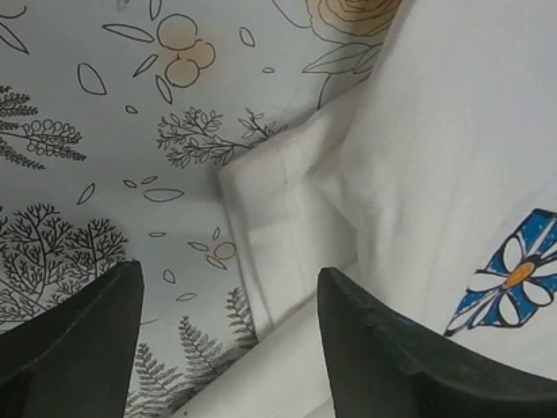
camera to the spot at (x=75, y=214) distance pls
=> The camera is 13.7 centimetres from the spot at (x=75, y=214).
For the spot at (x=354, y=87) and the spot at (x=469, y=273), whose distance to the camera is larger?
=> The more distant is the spot at (x=469, y=273).
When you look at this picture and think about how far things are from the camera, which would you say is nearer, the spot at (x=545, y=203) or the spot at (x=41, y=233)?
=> The spot at (x=41, y=233), by the look of it.
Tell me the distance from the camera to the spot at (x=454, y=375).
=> The spot at (x=454, y=375) sits about 7.7 centimetres away.
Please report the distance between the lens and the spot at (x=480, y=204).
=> That's 19.9 centimetres.
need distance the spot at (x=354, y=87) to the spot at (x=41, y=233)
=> 9.4 centimetres
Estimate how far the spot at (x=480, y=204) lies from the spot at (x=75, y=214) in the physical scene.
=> Best guess: 14.2 centimetres.
